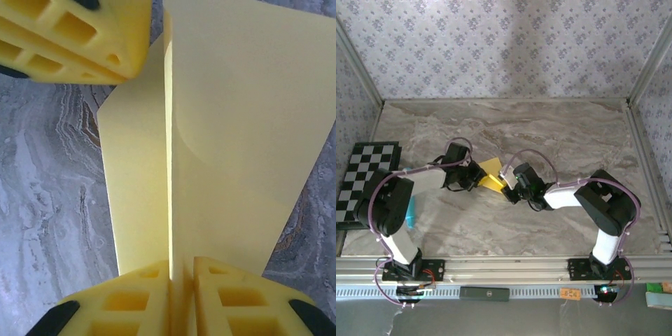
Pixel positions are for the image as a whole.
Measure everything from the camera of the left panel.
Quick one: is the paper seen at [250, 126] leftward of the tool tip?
No.

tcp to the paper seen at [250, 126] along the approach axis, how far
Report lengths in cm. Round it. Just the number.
5

